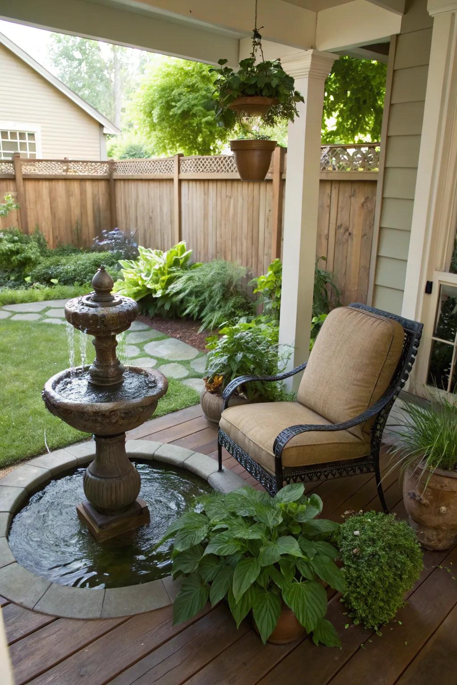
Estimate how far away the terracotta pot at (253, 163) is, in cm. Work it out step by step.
Opposite edges: (230, 145), (276, 145)
Physical span ~ 26.0 cm
Span in the image = 276 - 230 = 46 px
Focal length ~ 530 px
Distance = focal length * physical span / span in the image = 530 * 26.0 / 46 = 299.6 cm
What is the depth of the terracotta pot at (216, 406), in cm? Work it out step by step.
Opposite edges: (199, 400), (247, 400)
Physical span ~ 33.1 cm
Span in the image = 247 - 199 = 48 px
Distance = focal length * physical span / span in the image = 530 * 33.1 / 48 = 365.5 cm
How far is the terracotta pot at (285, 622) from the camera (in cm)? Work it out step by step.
Opposite edges: (286, 605), (269, 643)
Physical span ~ 15.5 cm
Span in the image = sqrt((286 - 269)**2 + (643 - 605)**2) = 42 px
Distance = focal length * physical span / span in the image = 530 * 15.5 / 42 = 195.6 cm
